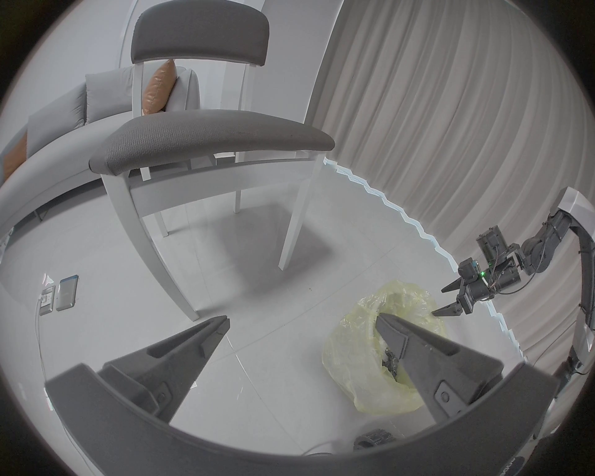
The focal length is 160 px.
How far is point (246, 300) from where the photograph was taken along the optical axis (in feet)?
1.52

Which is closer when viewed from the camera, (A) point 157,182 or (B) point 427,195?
(A) point 157,182

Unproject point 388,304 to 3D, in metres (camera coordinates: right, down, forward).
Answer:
(0.191, 0.137, 0.297)

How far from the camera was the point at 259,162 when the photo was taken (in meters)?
0.23

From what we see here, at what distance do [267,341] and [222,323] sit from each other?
38.8cm

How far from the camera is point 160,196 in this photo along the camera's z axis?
0.488ft

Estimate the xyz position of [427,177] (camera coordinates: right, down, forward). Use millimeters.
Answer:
(1037, -499, 1017)

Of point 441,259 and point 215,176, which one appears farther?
point 441,259

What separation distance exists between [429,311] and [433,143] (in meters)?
1.31

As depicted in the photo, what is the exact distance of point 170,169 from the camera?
0.465ft

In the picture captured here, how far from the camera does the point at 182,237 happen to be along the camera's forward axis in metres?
0.56

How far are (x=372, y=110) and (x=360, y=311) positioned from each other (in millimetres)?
1709

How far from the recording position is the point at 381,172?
4.226ft

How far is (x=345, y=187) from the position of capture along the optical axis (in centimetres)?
130.1

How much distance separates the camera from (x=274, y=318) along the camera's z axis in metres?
0.45

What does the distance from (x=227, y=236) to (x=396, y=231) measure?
1041mm

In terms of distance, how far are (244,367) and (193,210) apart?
67.9 centimetres

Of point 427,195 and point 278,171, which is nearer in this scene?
point 278,171

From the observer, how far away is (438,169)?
0.91m

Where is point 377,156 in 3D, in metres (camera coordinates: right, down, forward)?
(0.748, -0.776, 1.297)

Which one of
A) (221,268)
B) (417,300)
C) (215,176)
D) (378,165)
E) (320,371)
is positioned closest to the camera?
(215,176)

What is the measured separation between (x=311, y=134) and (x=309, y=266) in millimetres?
473

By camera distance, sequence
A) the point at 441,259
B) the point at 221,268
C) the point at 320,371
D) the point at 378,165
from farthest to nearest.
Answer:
the point at 378,165 → the point at 441,259 → the point at 221,268 → the point at 320,371
